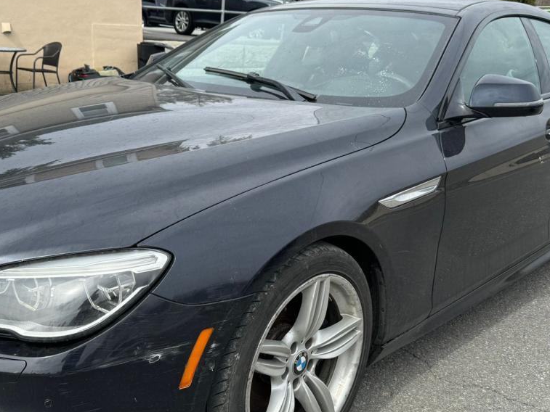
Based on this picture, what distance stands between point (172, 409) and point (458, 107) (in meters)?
1.70

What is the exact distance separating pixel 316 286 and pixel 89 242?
2.56 feet

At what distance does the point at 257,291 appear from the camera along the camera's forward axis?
1896 mm

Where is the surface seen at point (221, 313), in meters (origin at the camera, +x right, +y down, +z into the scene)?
(-0.14, 0.28, 1.80)

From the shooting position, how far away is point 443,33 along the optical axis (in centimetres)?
301

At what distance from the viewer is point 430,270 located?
8.70 ft

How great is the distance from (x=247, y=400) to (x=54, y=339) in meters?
0.62

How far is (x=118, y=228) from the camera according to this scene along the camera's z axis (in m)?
1.72

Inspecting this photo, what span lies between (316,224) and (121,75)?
2170 mm

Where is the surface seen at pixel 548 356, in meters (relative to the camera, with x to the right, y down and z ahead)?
(1.23, 0.68, 3.20)

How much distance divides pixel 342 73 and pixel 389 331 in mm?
1118

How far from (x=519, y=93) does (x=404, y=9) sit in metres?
0.81

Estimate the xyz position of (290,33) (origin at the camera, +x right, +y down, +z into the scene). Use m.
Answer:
(0.07, -0.82, 3.31)

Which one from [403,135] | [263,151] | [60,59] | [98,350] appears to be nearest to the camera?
[98,350]

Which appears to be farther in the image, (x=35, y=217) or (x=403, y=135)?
(x=403, y=135)

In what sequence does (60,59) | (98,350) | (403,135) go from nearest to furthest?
(98,350) < (403,135) < (60,59)

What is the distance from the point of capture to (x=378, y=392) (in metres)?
2.80

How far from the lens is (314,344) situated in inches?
88.4

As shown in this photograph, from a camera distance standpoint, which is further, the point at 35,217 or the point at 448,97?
the point at 448,97

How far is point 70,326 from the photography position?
62.9 inches

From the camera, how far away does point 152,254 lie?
1.71 m

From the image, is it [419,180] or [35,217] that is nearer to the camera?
[35,217]

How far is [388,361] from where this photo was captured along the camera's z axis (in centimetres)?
306
